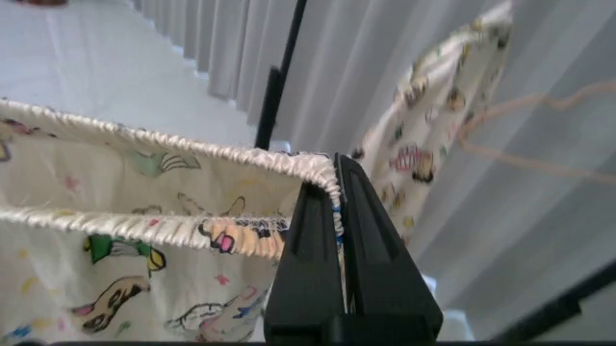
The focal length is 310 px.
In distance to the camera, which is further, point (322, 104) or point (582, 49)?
point (322, 104)

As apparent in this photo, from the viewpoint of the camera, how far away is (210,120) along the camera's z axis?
1.78 m

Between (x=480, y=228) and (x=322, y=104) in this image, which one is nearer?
(x=480, y=228)

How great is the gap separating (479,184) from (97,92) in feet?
6.17

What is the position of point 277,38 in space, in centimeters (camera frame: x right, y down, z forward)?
(-12.6, -63.2, 149.5)

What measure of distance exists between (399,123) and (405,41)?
2.520 feet

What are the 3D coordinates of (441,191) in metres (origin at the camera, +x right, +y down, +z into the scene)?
(0.495, 0.074, 1.129)

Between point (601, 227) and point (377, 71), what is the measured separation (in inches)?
32.71

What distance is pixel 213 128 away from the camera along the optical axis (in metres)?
1.74

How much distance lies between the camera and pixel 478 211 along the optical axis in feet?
3.42

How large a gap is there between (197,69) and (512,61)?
6.151 ft

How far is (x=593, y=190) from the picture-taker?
2.630ft

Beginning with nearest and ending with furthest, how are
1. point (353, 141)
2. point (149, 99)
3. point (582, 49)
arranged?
1. point (582, 49)
2. point (353, 141)
3. point (149, 99)

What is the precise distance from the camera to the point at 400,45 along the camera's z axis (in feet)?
3.66

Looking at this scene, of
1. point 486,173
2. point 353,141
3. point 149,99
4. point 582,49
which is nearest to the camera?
point 582,49

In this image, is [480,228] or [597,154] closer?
[597,154]

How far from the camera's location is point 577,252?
857mm

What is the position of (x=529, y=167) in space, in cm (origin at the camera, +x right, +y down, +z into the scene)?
(65.6, -1.0, 90.1)

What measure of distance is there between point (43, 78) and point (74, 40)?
1.677 feet

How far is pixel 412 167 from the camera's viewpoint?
53.9 cm

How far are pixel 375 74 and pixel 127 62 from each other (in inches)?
64.36

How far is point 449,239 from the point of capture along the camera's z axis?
114.4 centimetres

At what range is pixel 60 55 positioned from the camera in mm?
1855
